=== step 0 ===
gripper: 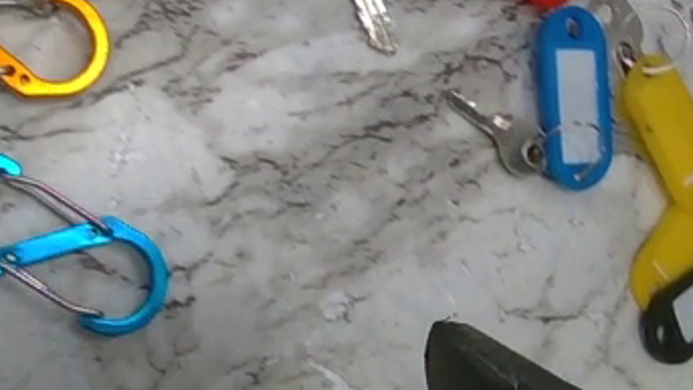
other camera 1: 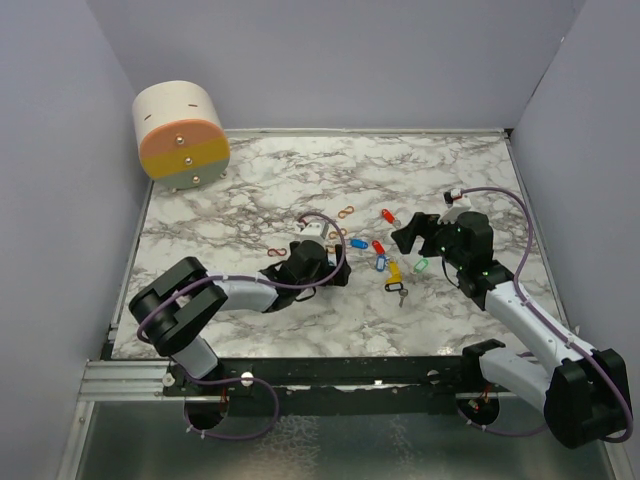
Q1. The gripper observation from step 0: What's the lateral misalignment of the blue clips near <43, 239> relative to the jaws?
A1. left: 3.0 centimetres

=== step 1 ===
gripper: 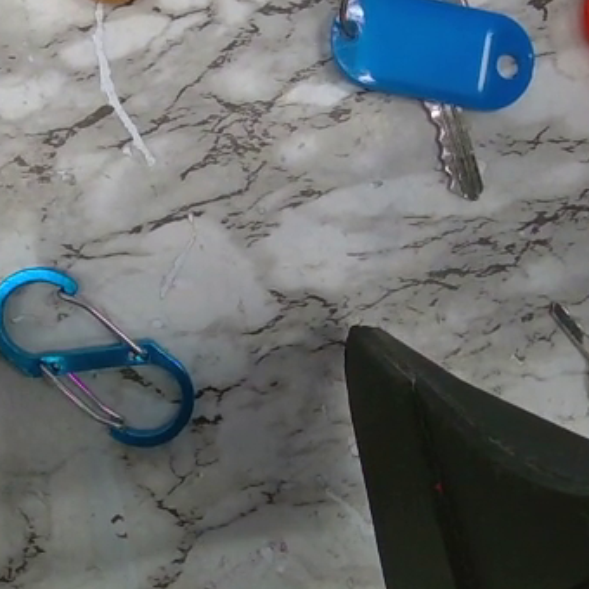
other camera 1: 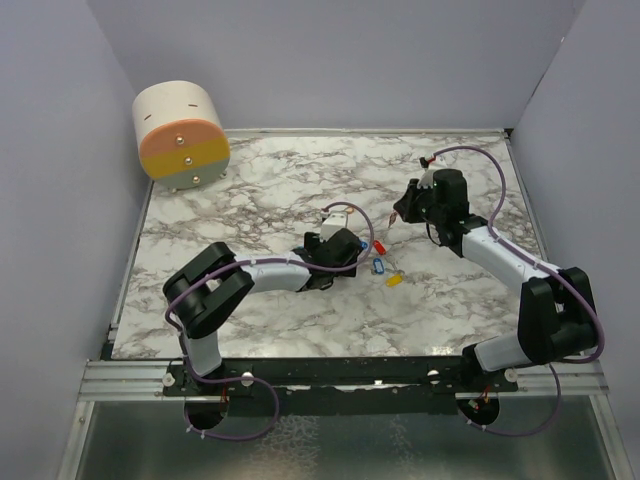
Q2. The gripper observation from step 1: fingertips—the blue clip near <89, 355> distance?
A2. 1.8 centimetres

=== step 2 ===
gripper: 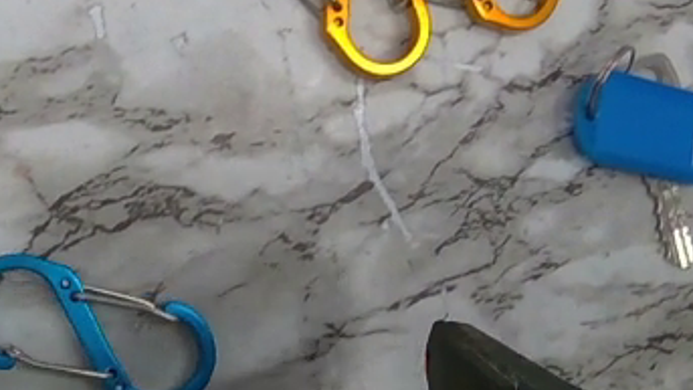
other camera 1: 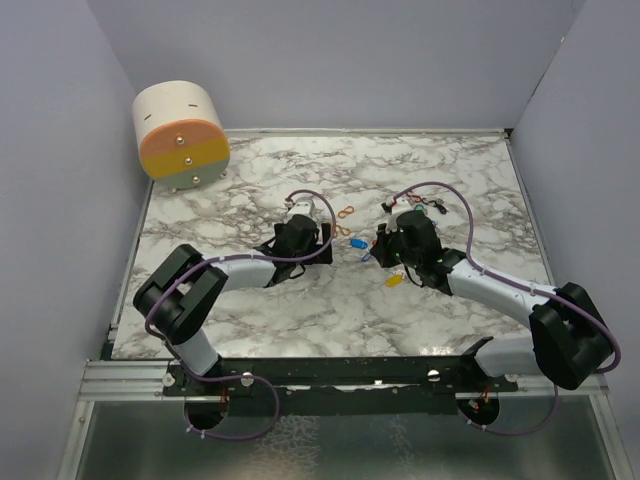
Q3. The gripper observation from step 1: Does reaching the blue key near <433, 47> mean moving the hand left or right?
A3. right

